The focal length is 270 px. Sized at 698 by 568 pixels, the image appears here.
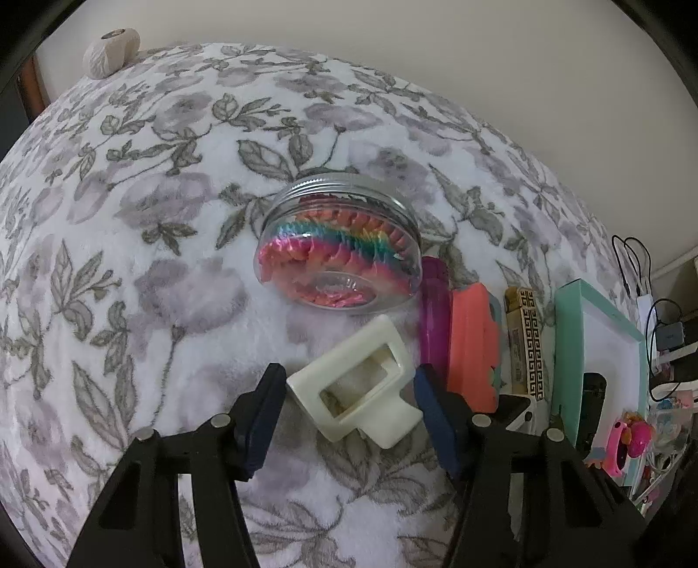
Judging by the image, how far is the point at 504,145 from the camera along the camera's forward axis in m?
0.257

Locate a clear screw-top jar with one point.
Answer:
(342, 244)

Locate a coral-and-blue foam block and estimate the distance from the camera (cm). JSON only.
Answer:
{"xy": [473, 344], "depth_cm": 12.4}

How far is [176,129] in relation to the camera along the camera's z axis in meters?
0.162

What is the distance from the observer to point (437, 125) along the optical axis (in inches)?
9.03

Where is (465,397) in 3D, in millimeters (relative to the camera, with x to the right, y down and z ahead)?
(58, 48, 117)

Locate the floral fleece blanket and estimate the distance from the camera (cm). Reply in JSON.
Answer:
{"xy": [130, 244], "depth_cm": 12.6}

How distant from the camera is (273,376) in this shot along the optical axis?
103mm

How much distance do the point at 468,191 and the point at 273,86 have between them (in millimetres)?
219

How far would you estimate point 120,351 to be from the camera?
0.352 feet

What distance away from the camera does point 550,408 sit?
0.155 m

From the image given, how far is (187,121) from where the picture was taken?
0.167 metres

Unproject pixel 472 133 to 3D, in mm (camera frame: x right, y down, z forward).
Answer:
(145, -195, 244)

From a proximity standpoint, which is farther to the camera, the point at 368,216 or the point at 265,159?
the point at 265,159

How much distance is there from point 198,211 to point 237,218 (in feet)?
0.091

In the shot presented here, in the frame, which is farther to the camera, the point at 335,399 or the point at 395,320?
the point at 395,320

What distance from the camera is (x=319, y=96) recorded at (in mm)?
207

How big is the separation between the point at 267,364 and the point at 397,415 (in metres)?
0.068

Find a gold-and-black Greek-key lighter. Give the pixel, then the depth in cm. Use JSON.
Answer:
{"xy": [525, 340], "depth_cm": 14.9}

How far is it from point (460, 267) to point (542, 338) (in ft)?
0.311

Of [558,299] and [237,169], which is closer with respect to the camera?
[237,169]
